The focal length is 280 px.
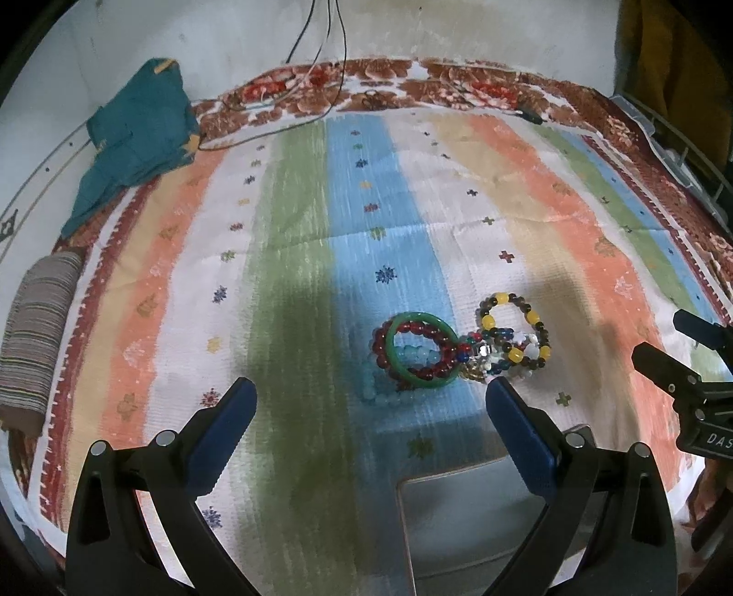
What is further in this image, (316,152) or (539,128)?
(539,128)

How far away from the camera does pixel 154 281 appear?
30.4 centimetres

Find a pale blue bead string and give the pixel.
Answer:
(390, 390)

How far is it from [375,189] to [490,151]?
0.838ft

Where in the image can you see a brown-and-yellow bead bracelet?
[516,328]

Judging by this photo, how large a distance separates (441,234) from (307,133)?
0.382 meters

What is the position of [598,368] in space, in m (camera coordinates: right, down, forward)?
(0.240, 0.069, 0.219)

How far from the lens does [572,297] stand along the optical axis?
0.268 meters

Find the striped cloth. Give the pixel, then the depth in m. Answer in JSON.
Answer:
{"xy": [293, 257], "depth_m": 0.314}

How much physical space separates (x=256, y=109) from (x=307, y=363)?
2.337 ft

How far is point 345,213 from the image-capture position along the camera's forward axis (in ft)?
1.147

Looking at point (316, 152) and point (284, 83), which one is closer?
point (316, 152)

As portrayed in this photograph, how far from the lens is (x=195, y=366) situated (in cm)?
24.0

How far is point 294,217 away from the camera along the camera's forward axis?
350 mm

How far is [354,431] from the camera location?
0.211 m

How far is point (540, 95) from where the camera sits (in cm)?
58.8

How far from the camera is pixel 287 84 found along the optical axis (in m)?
0.634

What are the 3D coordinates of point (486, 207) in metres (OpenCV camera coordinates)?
(0.157, -0.129, 0.344)

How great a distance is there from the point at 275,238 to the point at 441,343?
0.233 m

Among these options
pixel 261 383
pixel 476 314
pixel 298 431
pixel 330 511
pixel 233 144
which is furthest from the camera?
pixel 233 144
